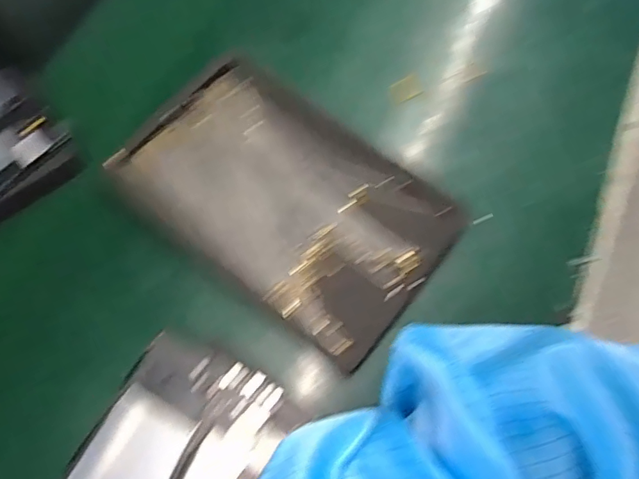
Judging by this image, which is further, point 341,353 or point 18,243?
point 18,243

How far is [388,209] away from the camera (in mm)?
363

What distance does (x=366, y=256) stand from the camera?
34.8 cm

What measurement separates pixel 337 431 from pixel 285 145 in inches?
9.03

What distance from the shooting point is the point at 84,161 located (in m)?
0.385

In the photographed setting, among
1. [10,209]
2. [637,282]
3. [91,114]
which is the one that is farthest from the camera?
[637,282]

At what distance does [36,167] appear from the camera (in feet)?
1.233

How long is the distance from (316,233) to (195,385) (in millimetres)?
135

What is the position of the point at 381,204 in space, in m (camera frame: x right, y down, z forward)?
(0.048, -0.027, 0.365)

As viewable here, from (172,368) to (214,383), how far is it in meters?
0.029

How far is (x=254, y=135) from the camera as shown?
15.05 inches

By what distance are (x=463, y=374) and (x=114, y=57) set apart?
1.313ft

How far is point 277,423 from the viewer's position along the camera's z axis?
0.298m

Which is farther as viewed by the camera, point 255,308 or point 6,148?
point 6,148

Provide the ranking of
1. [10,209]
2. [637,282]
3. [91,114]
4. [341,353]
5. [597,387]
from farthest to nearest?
[637,282]
[91,114]
[10,209]
[341,353]
[597,387]

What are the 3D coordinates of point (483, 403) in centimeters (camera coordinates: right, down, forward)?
(6.6, 6.5, 18.8)

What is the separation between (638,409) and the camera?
0.583 feet

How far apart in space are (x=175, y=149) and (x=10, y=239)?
146mm

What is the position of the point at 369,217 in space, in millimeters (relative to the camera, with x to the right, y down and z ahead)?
(38, -17, 360)

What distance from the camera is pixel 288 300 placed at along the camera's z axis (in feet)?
1.096

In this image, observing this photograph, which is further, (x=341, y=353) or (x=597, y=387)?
(x=341, y=353)

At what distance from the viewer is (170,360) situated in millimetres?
306

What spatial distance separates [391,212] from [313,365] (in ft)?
0.420
